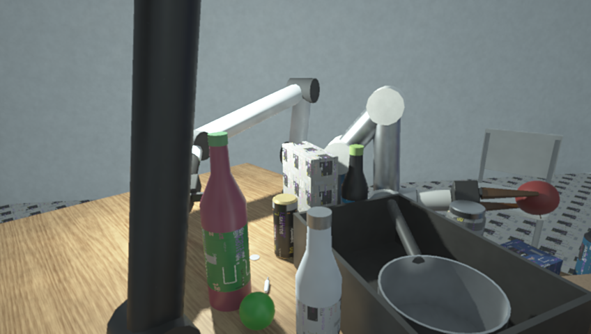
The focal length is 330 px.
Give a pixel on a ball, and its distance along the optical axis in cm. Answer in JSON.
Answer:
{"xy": [257, 310], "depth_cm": 50.4}

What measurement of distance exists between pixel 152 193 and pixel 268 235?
60.0cm

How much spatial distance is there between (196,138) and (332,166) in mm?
314

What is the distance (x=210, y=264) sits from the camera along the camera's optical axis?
54.6cm

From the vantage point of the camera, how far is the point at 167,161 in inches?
9.29

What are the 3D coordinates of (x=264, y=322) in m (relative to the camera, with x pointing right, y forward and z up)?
(-0.047, 0.506, -0.237)

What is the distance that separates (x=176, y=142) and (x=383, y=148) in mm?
609

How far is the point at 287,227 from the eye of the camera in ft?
2.27

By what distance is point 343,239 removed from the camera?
2.354 feet

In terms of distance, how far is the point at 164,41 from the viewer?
0.22 m

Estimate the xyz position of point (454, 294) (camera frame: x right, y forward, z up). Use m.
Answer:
(0.259, 0.543, -0.208)

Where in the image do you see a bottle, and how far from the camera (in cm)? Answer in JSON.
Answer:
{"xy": [318, 279], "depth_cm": 40.5}

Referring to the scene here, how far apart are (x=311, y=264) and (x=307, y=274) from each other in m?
0.01

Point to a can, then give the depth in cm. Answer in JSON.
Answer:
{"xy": [284, 224], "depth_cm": 68.9}

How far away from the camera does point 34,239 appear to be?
811 mm

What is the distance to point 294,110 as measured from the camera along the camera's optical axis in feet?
3.12

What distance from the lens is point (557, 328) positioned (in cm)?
39.9

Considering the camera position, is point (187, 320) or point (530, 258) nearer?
point (187, 320)

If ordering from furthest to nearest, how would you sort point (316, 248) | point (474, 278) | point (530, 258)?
point (530, 258)
point (474, 278)
point (316, 248)

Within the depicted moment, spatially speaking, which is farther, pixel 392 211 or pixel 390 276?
pixel 392 211
